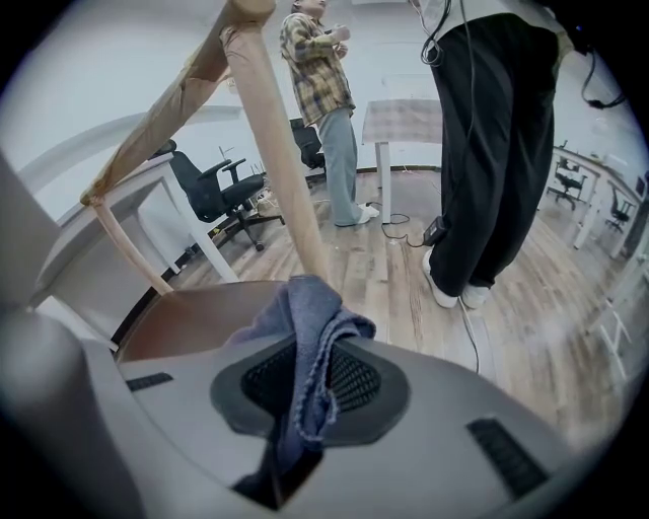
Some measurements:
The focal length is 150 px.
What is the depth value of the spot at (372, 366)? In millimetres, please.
60 mm.

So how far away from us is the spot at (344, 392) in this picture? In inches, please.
3.1 in.

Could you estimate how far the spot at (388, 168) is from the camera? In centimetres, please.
75.4 cm.

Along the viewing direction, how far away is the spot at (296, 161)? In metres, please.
0.098 m.

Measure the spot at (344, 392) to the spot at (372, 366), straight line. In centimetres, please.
3.9 cm.

